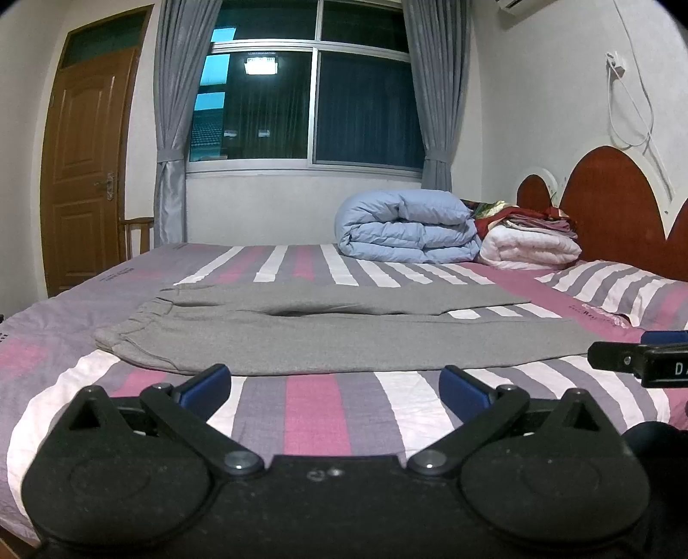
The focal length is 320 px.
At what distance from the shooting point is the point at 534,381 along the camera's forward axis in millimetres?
336

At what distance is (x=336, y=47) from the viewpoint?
1.697 metres

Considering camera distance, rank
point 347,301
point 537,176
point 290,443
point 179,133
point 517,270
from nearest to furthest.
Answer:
point 290,443
point 347,301
point 517,270
point 537,176
point 179,133

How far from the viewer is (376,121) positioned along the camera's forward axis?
1.901 metres

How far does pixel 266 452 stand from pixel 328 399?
0.094 metres

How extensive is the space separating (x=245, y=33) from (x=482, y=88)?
1.721 metres

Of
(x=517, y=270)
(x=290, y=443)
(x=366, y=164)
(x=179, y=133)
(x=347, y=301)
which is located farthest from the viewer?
(x=366, y=164)

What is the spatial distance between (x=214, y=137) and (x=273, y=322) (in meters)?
1.770

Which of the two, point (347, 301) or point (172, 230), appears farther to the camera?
point (172, 230)

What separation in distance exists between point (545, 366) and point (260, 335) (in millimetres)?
416

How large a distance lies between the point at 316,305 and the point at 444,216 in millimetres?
751

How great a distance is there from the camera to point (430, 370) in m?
0.383

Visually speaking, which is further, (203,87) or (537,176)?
(203,87)

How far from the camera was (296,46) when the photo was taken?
65.05 inches

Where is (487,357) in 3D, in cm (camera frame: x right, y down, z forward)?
(21.0, 9.1, 41.0)

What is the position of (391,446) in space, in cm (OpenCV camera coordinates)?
(4.4, 12.8, 24.2)

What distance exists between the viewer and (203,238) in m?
1.840

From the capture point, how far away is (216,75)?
1642mm

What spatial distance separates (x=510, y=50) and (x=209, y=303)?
2.256m

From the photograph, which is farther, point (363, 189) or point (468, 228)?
point (363, 189)

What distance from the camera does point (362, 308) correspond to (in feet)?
1.842

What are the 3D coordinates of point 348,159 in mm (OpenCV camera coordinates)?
(69, -854, 1936)

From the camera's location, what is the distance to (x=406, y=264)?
109.2cm
